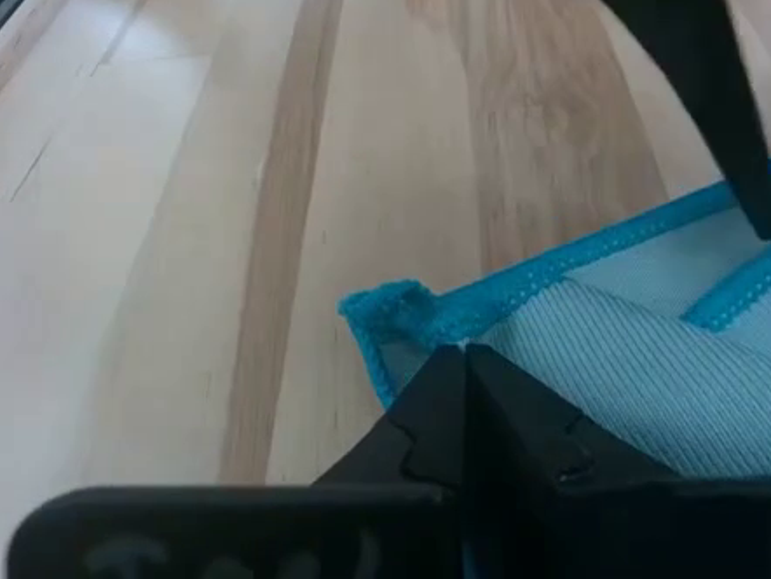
- Tell me if the tool tip is pointed at the teal hem at 395,311 with no more than 4cm of miss. Reply YES or NO.
- YES
- If the gripper were to line up with the light blue microfiber towel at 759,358, would it shift left or right? Reply in plain English.
- For alignment with the light blue microfiber towel, the direction of travel is right.
